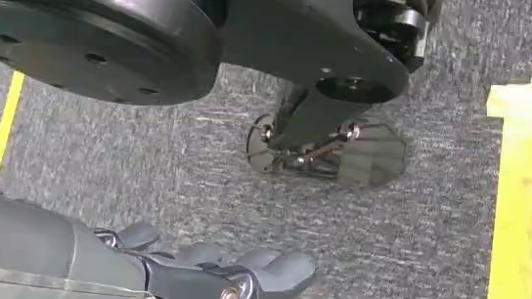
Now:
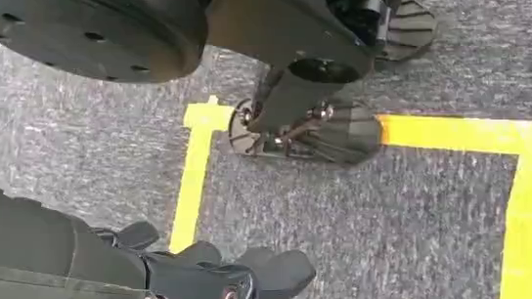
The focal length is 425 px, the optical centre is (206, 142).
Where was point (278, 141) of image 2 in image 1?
[299, 159]
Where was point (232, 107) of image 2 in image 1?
[251, 123]
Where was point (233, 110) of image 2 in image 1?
[251, 126]
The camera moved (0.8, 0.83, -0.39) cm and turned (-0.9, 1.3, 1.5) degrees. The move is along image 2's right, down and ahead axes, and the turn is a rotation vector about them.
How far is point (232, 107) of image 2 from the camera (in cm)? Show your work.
In image 1: (251, 123)
Lens distortion: small
With the camera's turn undone = (251, 123) rotated by (0.9, -1.3, -1.5) degrees = (241, 115)
Disparity in x = 241 - 232 = 9 px, too small to triangulate
Estimated depth: about 54.0 cm
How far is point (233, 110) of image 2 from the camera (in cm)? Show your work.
In image 1: (251, 126)
Lens distortion: small
With the camera's turn undone = (251, 126) rotated by (0.9, -1.3, -1.5) degrees = (241, 118)
Disparity in x = 241 - 233 = 8 px, too small to triangulate
Estimated depth: about 53.1 cm
